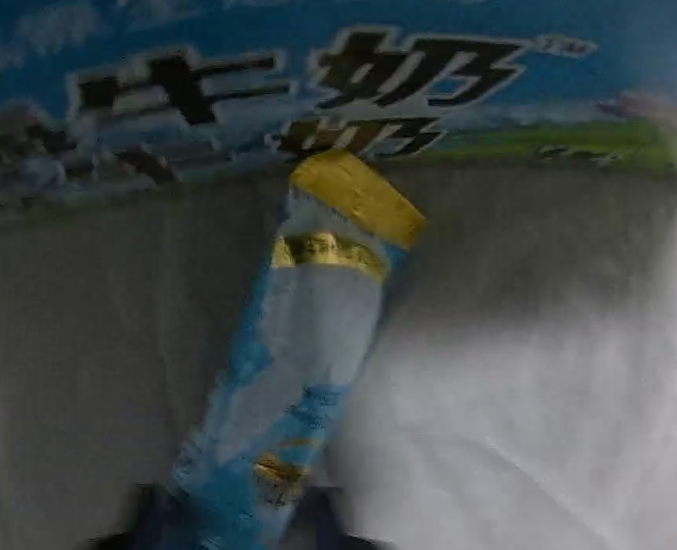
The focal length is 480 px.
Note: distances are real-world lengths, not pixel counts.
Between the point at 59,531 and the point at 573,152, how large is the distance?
0.183 meters

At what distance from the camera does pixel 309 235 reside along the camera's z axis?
0.339 feet

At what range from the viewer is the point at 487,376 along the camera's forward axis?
0.400 ft

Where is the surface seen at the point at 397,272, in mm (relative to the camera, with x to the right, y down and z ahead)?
(15, -1, 121)

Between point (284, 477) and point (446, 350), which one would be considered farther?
point (446, 350)

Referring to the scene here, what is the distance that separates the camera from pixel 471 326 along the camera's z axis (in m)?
0.122

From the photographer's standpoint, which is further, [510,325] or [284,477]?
[510,325]

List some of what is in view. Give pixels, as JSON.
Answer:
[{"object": "blue milk carton box", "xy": [240, 40]}]

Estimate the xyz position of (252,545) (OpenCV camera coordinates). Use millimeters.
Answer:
(-17, 59, 93)

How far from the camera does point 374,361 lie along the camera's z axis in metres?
0.119

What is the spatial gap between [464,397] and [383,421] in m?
0.023

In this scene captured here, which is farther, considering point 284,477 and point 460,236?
point 460,236

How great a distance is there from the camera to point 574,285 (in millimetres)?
127

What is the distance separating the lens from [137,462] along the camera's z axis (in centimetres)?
11.0

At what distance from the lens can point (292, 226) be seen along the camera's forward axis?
0.104m

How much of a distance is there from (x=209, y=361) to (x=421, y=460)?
0.061m

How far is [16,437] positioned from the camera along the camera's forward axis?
10.6cm

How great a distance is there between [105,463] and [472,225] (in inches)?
4.55
